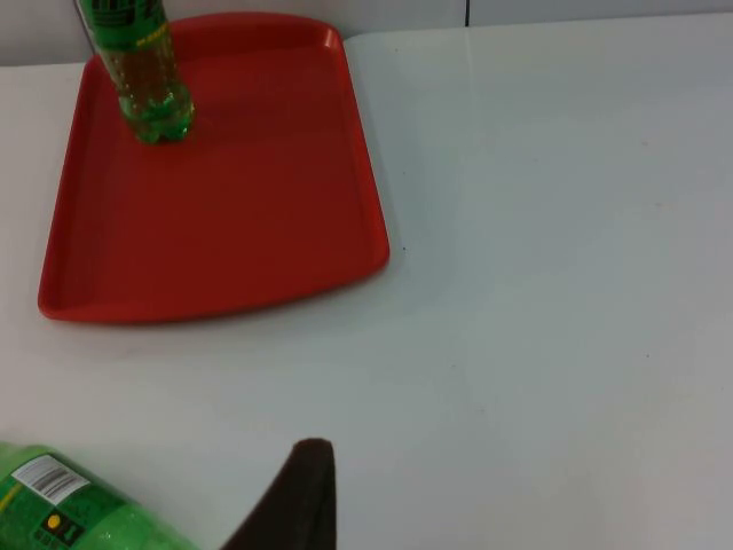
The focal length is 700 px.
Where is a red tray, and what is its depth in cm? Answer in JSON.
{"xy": [255, 212], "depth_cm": 56.2}
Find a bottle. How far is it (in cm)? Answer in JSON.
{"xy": [131, 31], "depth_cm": 53.8}
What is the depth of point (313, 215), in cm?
55.6
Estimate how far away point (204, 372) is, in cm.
46.8
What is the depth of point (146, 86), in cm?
58.5
